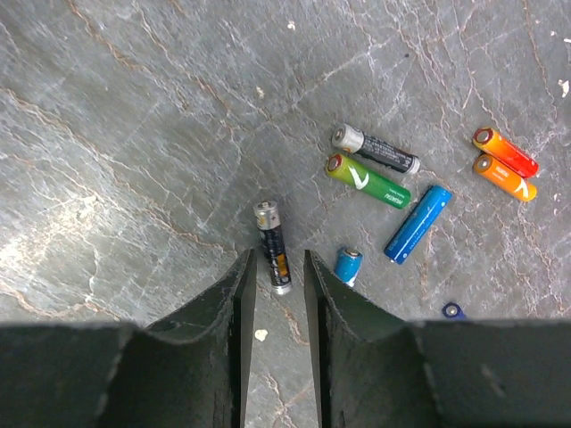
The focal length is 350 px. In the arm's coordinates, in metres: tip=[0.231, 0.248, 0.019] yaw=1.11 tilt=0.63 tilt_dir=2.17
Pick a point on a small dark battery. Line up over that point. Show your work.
Small dark battery: at (266, 213)
Spot straight below the gripper: (278, 257)
Error right in the image ≈ -0.005 m
Error up in the image ≈ 0.020 m
Image right, in the arm's axes = (cos(yaw), sin(yaw)) = (cos(1.11), sin(1.11)) = (0.445, 0.896)
Image up, in the arm's axes = (-sin(yaw), cos(yaw)) = (-0.896, 0.445)
Move = error right · image right + error up · image up = -0.005 · (0.445, 0.896) + 0.020 · (-0.896, 0.445) = (-0.020, 0.004) m
New position = tip + move = (0.231, 0.248) + (-0.020, 0.004) = (0.211, 0.252) m
Distance to move = √((-0.020)² + 0.004²) = 0.02040 m
Lined up before moving (within 0.02 m)? 0.02040 ≥ 0.02, so no
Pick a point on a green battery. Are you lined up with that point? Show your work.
Green battery: at (342, 168)
Spot straight below the gripper: (278, 257)
Error right in the image ≈ 0.026 m
Error up in the image ≈ 0.037 m
Image right, in the arm's axes = (cos(yaw), sin(yaw)) = (cos(1.11), sin(1.11)) = (0.445, 0.896)
Image up, in the arm's axes = (-sin(yaw), cos(yaw)) = (-0.896, 0.445)
Move = error right · image right + error up · image up = 0.026 · (0.445, 0.896) + 0.037 · (-0.896, 0.445) = (-0.022, 0.040) m
New position = tip + move = (0.231, 0.248) + (-0.022, 0.040) = (0.209, 0.288) m
Distance to move = √((-0.022)² + 0.040²) = 0.046 m
Lined up (within 0.02 m)? 0.046 ≥ 0.02, so no
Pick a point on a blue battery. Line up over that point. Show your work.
Blue battery: at (434, 200)
Spot straight below the gripper: (278, 257)
Error right in the image ≈ 0.080 m
Error up in the image ≈ 0.017 m
Image right, in the arm's axes = (cos(yaw), sin(yaw)) = (cos(1.11), sin(1.11)) = (0.445, 0.896)
Image up, in the arm's axes = (-sin(yaw), cos(yaw)) = (-0.896, 0.445)
Move = error right · image right + error up · image up = 0.080 · (0.445, 0.896) + 0.017 · (-0.896, 0.445) = (0.020, 0.079) m
New position = tip + move = (0.231, 0.248) + (0.020, 0.079) = (0.251, 0.327) m
Distance to move = √(0.020² + 0.079²) = 0.081 m
Lined up before moving (within 0.02 m)? 0.081 ≥ 0.02, so no
